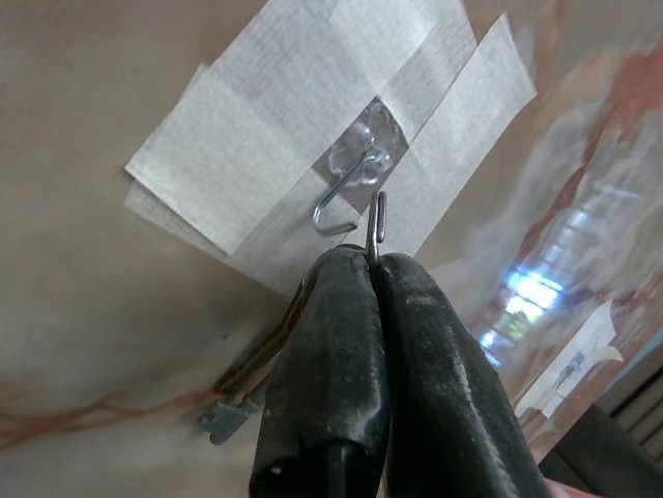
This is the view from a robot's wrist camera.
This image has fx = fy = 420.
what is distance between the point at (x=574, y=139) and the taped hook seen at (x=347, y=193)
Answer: 0.107 m
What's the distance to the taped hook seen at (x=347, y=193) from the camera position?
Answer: 0.111 m
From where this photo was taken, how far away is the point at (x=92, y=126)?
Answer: 0.072 m
